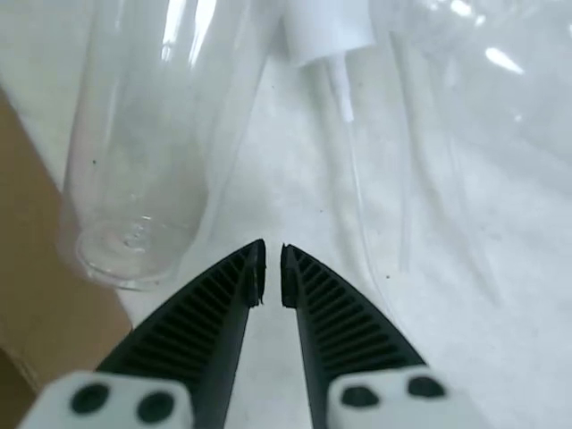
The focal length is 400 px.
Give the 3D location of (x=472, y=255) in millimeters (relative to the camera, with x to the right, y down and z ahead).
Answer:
(66, 15, 149)

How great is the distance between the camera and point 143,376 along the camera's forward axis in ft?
0.261

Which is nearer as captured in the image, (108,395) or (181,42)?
(108,395)

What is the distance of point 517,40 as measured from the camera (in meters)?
0.126

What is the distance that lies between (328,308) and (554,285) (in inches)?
4.00

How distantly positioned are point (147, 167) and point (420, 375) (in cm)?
10.9

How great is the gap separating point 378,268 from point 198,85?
0.299 ft

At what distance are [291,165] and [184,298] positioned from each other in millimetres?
60

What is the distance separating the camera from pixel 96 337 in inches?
5.68

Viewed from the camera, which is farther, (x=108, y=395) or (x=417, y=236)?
(x=417, y=236)

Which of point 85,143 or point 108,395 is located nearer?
point 108,395

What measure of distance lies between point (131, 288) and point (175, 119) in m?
0.068

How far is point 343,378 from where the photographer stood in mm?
79

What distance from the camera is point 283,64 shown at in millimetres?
130

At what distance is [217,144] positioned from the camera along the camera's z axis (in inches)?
5.46

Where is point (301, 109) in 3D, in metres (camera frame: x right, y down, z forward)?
(0.003, -0.035, 0.135)

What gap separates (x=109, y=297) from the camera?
0.156m

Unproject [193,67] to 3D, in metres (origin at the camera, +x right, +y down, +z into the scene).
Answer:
(-0.033, -0.048, 0.132)

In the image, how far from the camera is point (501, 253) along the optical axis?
14.8cm

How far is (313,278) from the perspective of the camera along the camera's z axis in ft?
0.374

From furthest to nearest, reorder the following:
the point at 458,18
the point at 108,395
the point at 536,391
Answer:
the point at 536,391 > the point at 458,18 > the point at 108,395

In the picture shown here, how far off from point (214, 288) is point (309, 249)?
0.050 meters

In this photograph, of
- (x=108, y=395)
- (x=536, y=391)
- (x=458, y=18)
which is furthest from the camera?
(x=536, y=391)
